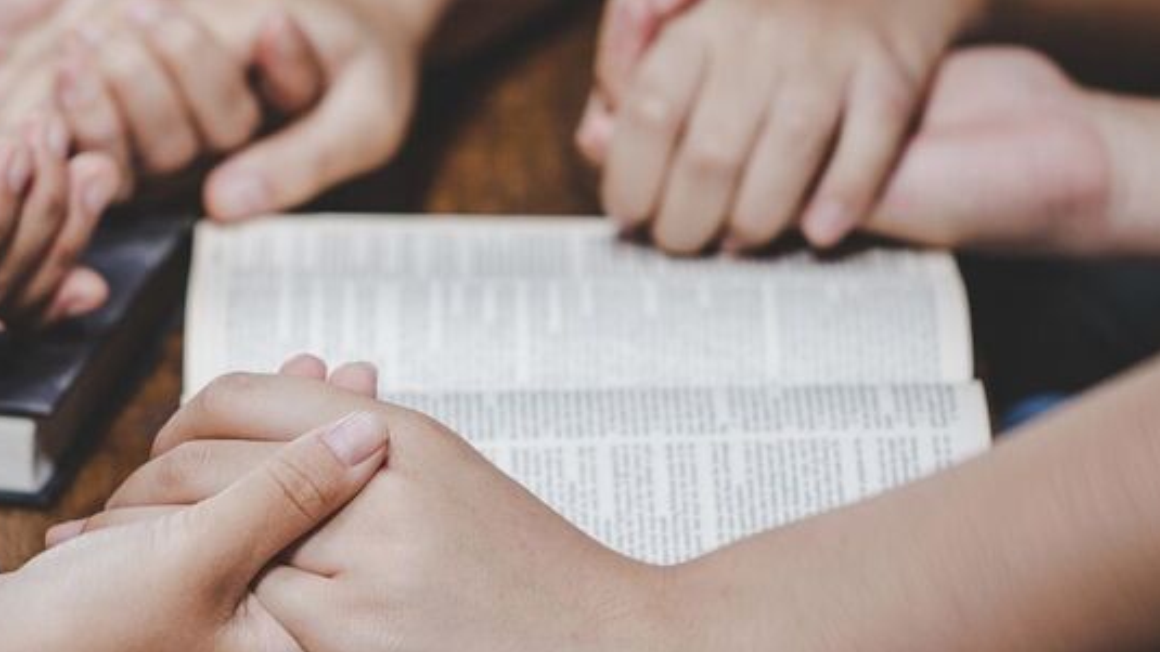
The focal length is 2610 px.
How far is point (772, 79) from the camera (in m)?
0.763
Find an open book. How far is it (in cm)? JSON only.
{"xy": [614, 358], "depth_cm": 70.3}
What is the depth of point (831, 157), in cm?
76.5
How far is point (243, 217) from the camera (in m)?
0.787
